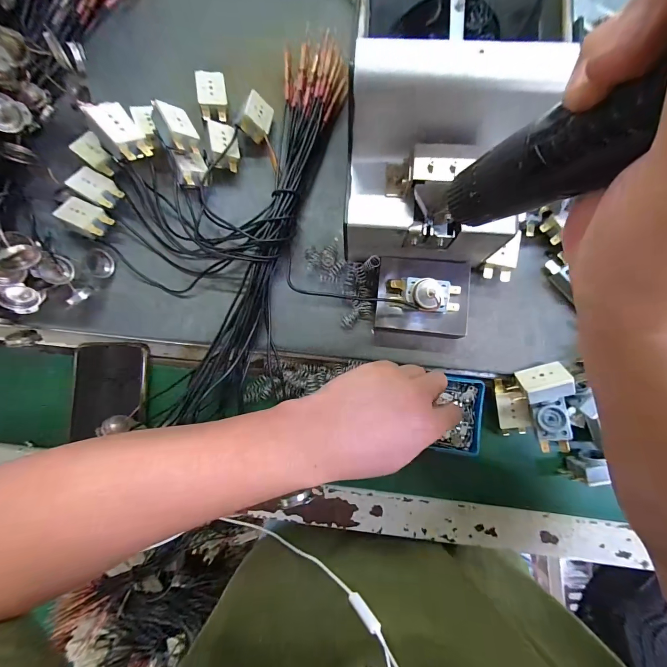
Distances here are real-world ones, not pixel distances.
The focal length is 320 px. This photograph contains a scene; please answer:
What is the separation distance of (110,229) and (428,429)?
0.347 meters

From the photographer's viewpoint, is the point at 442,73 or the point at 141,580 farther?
the point at 141,580

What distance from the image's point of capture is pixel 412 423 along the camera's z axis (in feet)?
0.733

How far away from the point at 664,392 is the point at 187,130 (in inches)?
15.00

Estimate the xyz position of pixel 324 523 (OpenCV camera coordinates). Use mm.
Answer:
(-9, 192, 322)

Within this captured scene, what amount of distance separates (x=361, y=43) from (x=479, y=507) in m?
0.385

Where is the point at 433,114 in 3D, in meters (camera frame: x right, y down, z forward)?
(0.066, -0.144, 0.210)

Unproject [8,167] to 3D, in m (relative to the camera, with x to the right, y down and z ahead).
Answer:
(-0.327, -0.167, 0.320)

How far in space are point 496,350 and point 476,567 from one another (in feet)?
0.732

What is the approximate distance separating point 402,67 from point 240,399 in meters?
0.279

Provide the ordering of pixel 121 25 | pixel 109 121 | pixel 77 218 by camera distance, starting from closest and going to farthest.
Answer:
pixel 109 121, pixel 77 218, pixel 121 25

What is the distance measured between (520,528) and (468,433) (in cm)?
10.6

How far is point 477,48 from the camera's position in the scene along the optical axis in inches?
6.98

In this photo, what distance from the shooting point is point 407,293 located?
27.3 cm

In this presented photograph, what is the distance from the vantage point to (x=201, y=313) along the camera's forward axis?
0.321 meters

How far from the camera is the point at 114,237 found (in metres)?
0.318

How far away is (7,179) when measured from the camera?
319 millimetres

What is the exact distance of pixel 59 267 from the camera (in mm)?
303

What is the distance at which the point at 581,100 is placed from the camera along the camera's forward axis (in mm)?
98

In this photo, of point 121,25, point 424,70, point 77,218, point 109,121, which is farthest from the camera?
point 121,25

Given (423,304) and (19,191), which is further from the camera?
(19,191)

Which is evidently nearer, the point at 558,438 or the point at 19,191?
the point at 558,438

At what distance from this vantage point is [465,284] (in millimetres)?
285
